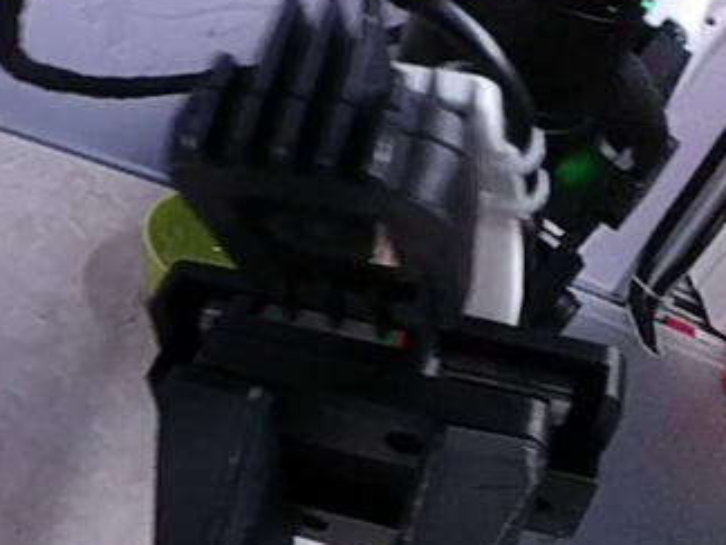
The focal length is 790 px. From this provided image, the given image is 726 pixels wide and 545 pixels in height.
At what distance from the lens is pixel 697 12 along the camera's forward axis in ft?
0.90

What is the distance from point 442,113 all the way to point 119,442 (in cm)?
34.7

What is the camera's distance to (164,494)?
0.13m

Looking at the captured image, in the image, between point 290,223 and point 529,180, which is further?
point 529,180

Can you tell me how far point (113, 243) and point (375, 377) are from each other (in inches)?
15.70

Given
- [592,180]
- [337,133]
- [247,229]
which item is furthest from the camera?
[592,180]

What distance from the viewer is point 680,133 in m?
0.66

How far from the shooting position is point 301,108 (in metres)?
0.08

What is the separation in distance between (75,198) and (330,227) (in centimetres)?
47.0

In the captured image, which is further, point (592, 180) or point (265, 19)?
point (265, 19)

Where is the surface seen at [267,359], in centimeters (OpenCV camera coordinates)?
(-1.8, 1.6, 14.7)

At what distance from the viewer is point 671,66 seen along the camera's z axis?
0.26m

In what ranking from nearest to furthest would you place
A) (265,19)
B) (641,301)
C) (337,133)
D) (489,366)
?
(337,133) < (489,366) < (265,19) < (641,301)

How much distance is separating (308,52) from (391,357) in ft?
0.26

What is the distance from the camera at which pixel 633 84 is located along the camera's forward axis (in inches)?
8.13

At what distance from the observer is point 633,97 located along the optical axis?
8.16 inches

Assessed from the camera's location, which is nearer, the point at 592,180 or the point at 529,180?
the point at 529,180

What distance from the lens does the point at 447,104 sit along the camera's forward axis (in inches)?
3.31

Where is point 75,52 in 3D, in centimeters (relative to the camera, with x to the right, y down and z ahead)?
(-23.0, -18.1, 59.7)

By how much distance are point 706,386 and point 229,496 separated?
0.68m

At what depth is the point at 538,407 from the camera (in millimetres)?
139

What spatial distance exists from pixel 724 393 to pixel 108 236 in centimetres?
57.7

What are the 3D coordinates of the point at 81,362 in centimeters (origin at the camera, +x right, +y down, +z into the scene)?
(-15.5, 5.0, 41.6)
